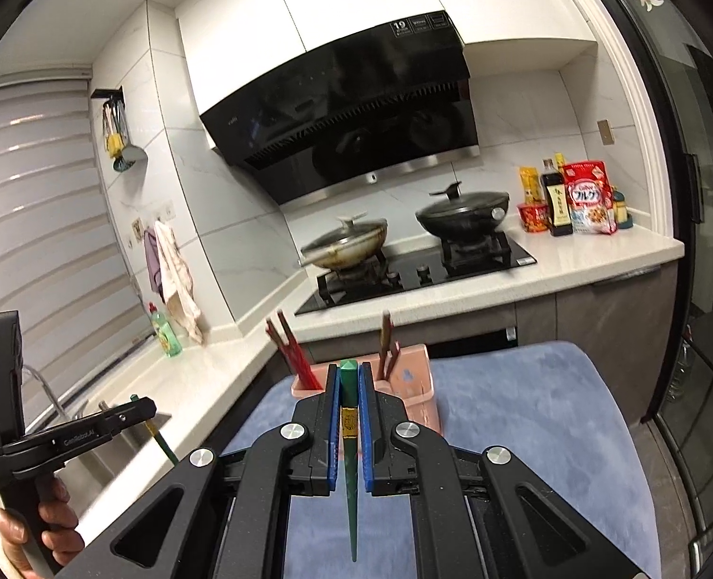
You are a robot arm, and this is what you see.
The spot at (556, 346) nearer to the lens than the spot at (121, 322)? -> yes
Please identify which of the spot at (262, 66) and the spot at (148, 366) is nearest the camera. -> the spot at (262, 66)
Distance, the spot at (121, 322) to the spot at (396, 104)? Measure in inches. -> approximately 50.5 inches
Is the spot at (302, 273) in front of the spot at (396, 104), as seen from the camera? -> no
